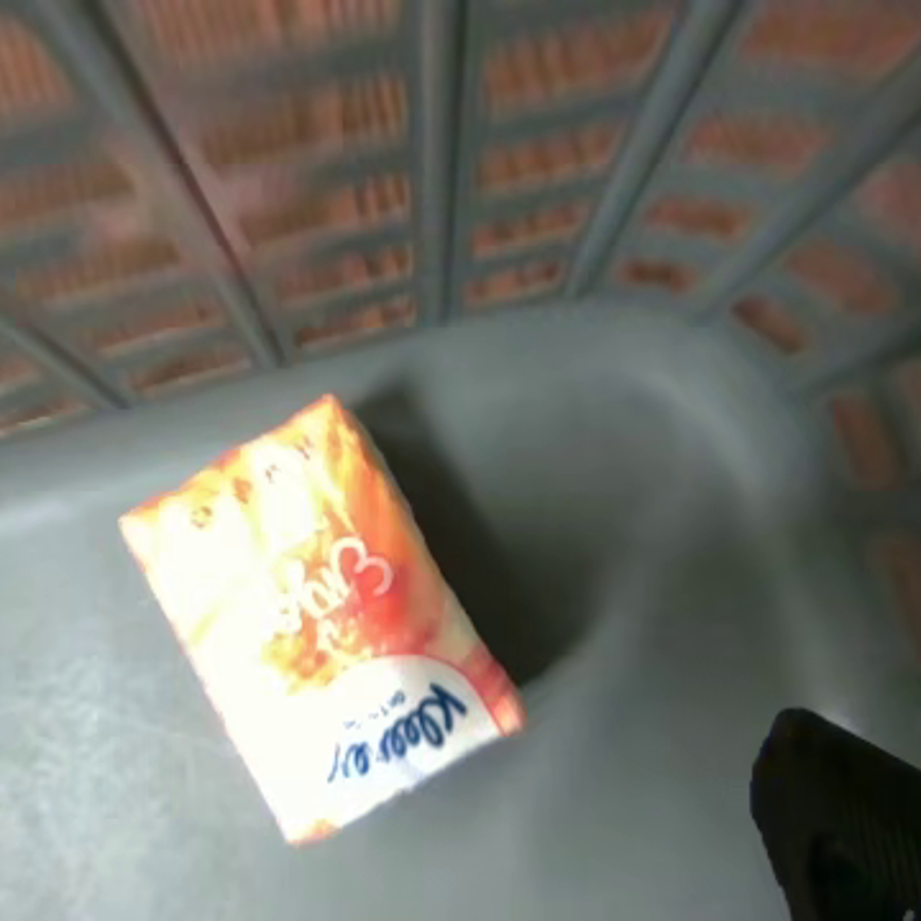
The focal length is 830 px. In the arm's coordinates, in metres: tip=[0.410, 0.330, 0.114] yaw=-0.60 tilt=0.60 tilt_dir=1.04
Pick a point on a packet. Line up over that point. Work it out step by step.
Packet: pixel (356, 681)
Going straight down, the gripper lands at: (355, 688)
Error right in the picture: about 0.000 m
Error up in the picture: about 0.001 m
Picture right, in the arm's axes = (cos(yaw), sin(yaw)) = (cos(-0.60), sin(-0.60)) = (0.825, -0.565)
Picture up, in the arm's axes = (-sin(yaw), cos(yaw)) = (0.565, 0.825)
Move = error right * picture right + error up * picture up = 0.000 * (0.825, -0.565) + 0.001 * (0.565, 0.825) = (0.001, 0.001) m
New position = tip + move = (0.410, 0.330) + (0.001, 0.001) = (0.411, 0.331) m
Distance to move = sqrt(0.001^2 + 0.001^2) = 0.001 m
Lined up to begin with (within 0.02 m)? 0.001 < 0.02, so yes
